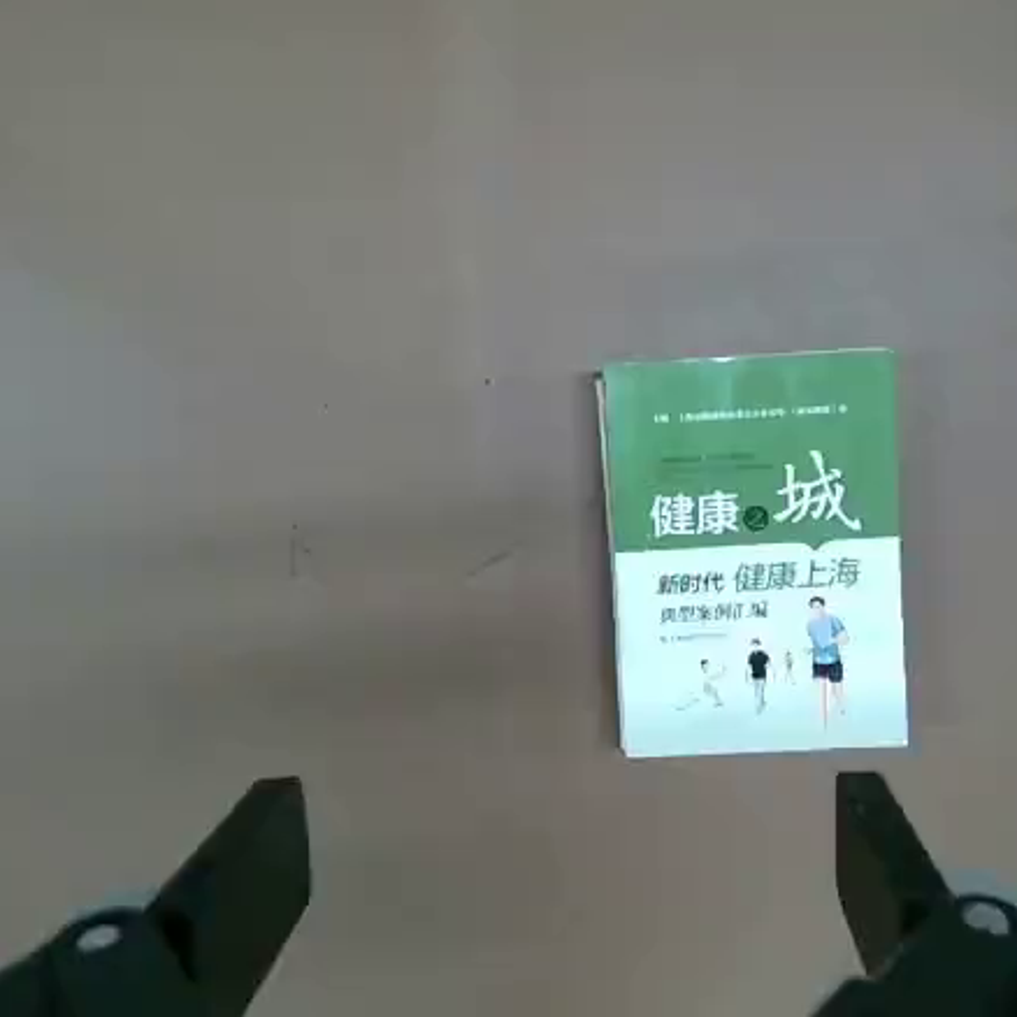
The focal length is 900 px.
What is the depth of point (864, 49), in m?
0.56
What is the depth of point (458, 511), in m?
0.58
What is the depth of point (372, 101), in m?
0.56
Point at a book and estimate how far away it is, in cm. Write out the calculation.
Pixel: (751, 465)
Endpoints: (745, 357), (762, 752)
Span in pixels = sqrt((762 - 745)^2 + (752 - 357)^2) = 395 px
True span ≈ 23.9 cm
Depth = focal length * true span / span in pixels = 900 * 23.9 / 395 = 54.5 cm
